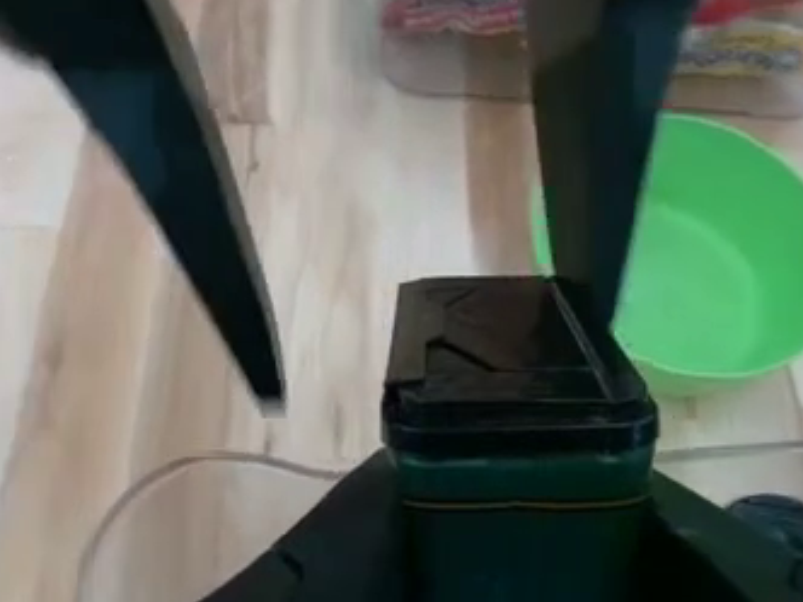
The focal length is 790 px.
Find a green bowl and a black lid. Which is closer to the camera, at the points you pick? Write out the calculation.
Green bowl: pixel (734, 279), depth ~ 33.8 cm
Black lid: pixel (513, 378), depth ~ 9.1 cm
Compare the depths: 9.1 < 33.8
Answer: black lid
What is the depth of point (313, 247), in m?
0.337
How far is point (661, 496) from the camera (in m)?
0.088
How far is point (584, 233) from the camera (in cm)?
13.0
